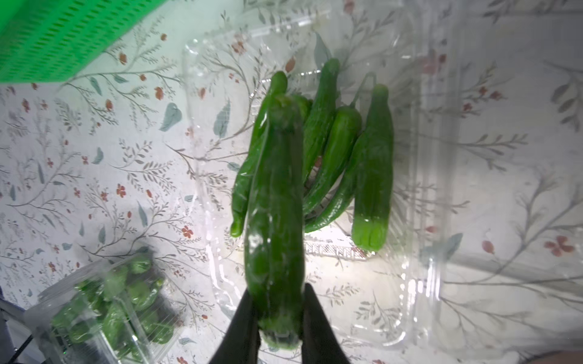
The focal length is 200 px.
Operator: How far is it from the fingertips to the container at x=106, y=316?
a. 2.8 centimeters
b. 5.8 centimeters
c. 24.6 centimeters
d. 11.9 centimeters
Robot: c
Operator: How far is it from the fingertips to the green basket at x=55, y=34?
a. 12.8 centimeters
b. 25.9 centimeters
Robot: b
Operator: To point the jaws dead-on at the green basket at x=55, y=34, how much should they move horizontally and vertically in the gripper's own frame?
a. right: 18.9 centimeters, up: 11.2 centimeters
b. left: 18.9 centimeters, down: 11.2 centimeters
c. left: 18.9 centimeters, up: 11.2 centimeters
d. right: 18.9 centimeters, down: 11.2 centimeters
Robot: c
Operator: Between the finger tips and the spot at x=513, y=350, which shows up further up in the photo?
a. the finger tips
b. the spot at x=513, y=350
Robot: a
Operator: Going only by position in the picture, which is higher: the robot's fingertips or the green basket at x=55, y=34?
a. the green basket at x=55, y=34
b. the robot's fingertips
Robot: a
